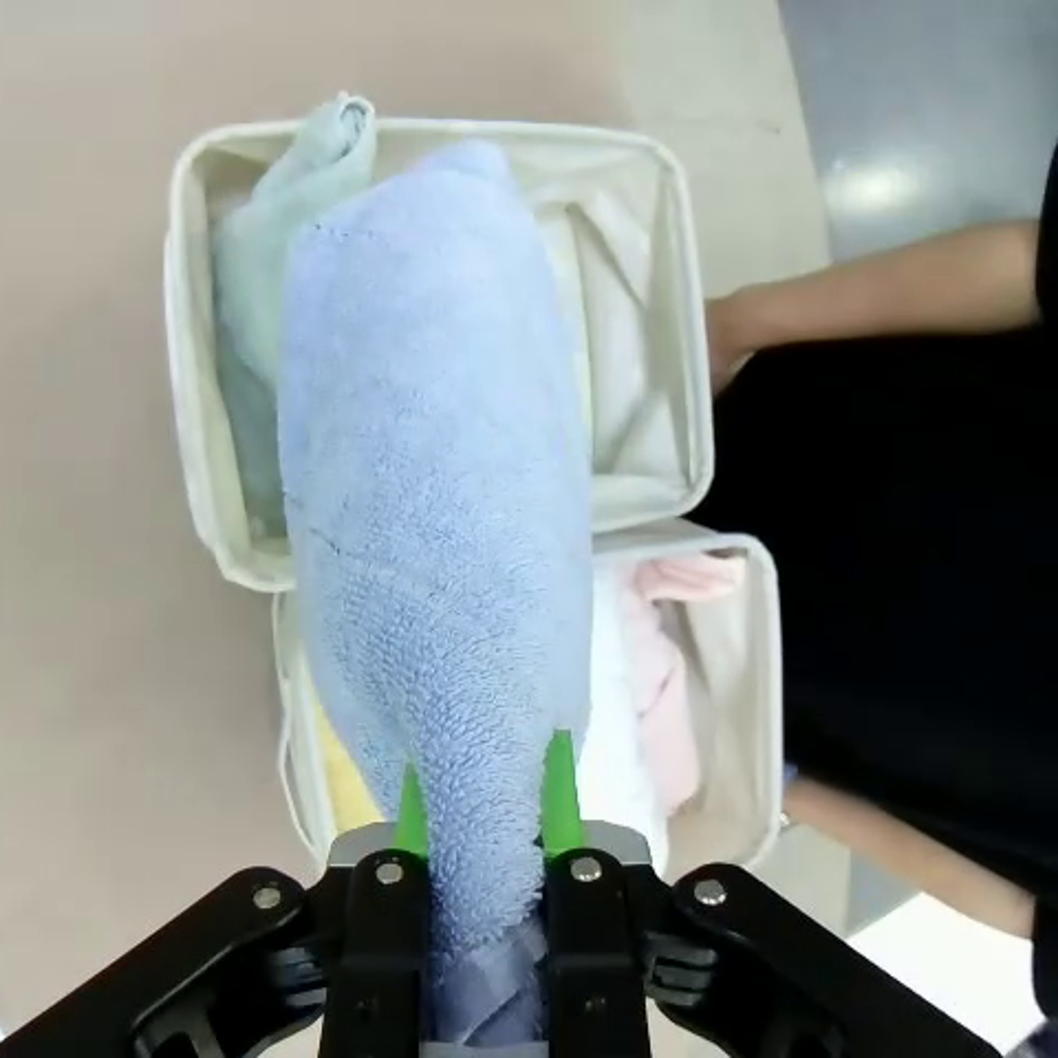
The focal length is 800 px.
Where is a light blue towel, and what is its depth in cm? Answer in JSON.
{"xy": [435, 532], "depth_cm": 15.3}
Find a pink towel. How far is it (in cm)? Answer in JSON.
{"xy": [675, 583], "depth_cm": 48.7}
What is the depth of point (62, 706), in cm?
44.5
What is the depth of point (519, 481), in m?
0.160
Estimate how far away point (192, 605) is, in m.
0.468
